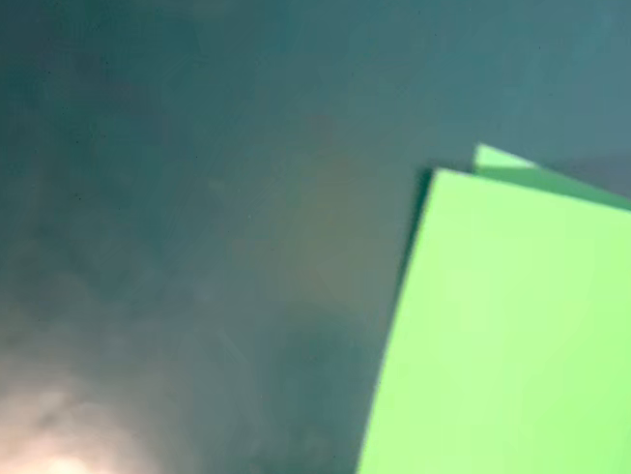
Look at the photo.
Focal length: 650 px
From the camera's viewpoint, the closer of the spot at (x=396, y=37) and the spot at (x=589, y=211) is the spot at (x=396, y=37).
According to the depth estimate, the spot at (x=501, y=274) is 106 mm from the camera.
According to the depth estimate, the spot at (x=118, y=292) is 61 mm from the camera.
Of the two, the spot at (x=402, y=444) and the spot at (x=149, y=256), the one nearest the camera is the spot at (x=149, y=256).
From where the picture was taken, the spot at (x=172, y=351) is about 67 mm away.
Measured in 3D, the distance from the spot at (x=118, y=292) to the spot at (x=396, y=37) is 43 mm.
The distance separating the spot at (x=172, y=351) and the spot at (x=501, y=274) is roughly 59 mm.
